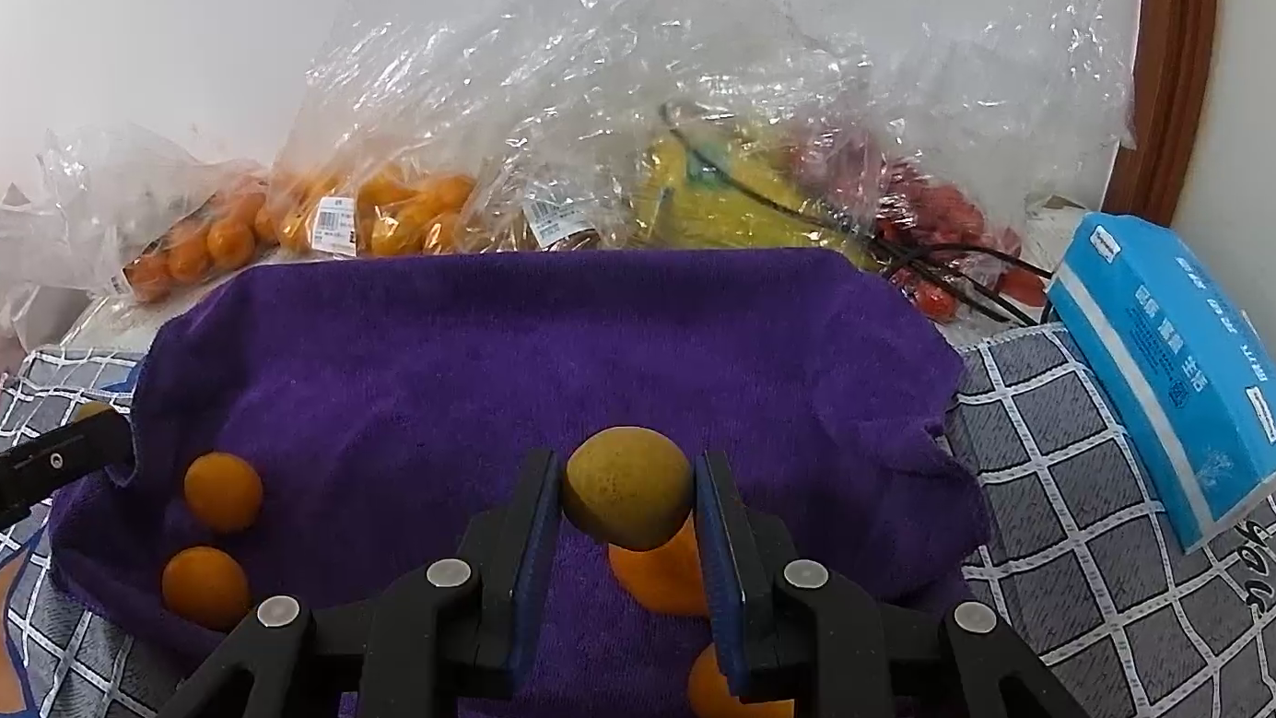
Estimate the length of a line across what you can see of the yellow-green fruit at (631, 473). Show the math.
Actual size ≈ 2.5 cm
Edges: (613, 545), (644, 428)
Apparent size = √((644 - 613)² + (545 - 428)²) = 121 px
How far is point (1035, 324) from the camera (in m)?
0.238
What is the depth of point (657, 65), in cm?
28.5
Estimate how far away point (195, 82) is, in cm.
36.0
